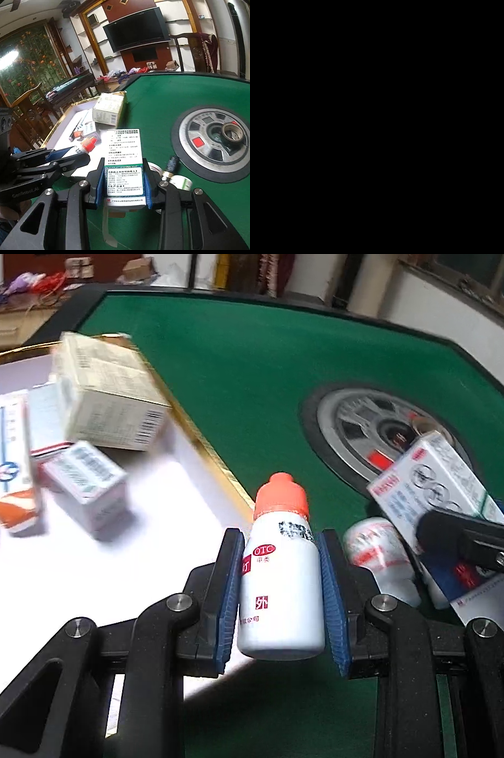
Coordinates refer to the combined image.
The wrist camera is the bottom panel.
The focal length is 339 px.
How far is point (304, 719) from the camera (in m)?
0.143
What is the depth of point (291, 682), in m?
0.159
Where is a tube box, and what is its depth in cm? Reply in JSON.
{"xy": [11, 464], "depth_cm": 17.8}
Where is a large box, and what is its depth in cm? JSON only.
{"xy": [107, 398], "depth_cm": 20.0}
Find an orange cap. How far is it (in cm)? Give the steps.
Pixel: (282, 499)
Endpoints: (257, 495), (306, 496)
Apparent span = √((306 − 257)² + (496 − 495)²) = 49 px
True span ≈ 1.9 cm
Distance from the camera = focal length × true span ÷ apparent span = 339 × 1.9 ÷ 49 = 13.1 cm
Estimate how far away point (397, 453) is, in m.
0.339
